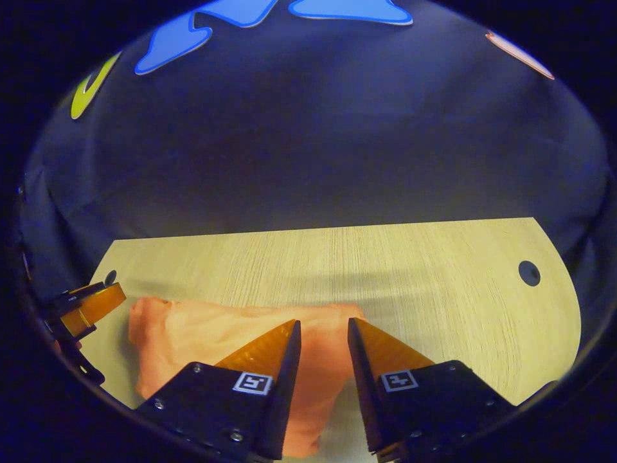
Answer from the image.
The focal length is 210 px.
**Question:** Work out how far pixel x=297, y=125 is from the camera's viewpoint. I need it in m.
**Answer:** 0.21

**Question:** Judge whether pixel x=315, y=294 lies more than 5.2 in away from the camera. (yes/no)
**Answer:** Yes

